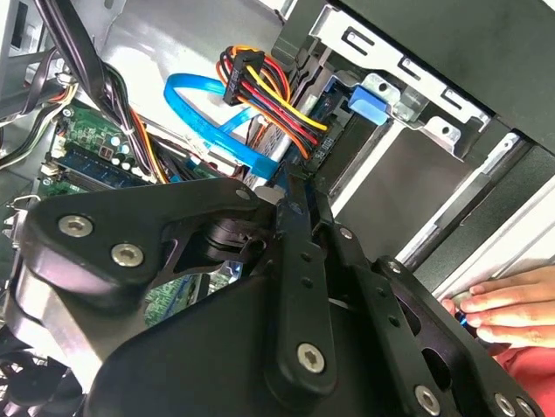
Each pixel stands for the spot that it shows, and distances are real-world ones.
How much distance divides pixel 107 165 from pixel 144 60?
94 mm

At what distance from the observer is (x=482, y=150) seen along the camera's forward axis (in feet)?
0.480

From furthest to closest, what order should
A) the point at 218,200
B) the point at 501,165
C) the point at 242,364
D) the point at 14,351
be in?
1. the point at 14,351
2. the point at 501,165
3. the point at 218,200
4. the point at 242,364

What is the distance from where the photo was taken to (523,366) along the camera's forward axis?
61.9 cm

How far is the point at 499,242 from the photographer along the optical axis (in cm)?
38.3

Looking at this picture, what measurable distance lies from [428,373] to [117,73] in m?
0.243

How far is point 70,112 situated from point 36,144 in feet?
0.145

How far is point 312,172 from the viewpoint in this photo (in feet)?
0.519

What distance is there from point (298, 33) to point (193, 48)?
0.604 ft

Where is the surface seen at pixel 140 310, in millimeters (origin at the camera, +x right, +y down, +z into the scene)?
(-28, 21, 71)

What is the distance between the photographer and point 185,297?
0.334 meters

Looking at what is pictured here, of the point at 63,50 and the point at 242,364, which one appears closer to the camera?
the point at 242,364

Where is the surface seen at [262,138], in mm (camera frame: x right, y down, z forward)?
(-10, -46, 230)

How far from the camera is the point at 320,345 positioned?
0.217ft

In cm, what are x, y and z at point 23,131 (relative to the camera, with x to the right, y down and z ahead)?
(-22.1, -6.7, 29.7)

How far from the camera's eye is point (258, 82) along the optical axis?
0.151m

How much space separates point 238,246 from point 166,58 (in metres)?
0.230

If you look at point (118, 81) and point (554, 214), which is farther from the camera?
point (554, 214)

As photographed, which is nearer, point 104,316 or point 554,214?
point 104,316

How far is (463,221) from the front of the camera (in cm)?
15.9

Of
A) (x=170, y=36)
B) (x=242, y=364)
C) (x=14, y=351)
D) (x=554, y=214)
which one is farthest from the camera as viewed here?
(x=554, y=214)

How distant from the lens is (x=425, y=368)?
7.2cm

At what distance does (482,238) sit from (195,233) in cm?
13.5
